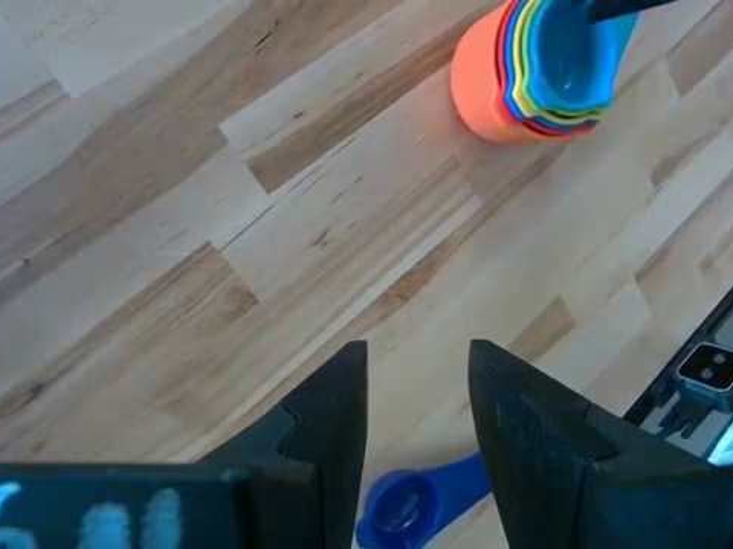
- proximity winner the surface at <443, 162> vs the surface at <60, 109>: the surface at <60, 109>
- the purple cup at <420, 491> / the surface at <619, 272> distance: 232 millimeters
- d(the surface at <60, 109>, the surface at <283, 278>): 134 millimeters
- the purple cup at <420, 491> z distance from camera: 316 millimeters
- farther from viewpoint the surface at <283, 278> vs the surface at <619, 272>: the surface at <619, 272>
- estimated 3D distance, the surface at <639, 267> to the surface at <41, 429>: 421 millimeters
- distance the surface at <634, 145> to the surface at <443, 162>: 177 millimeters
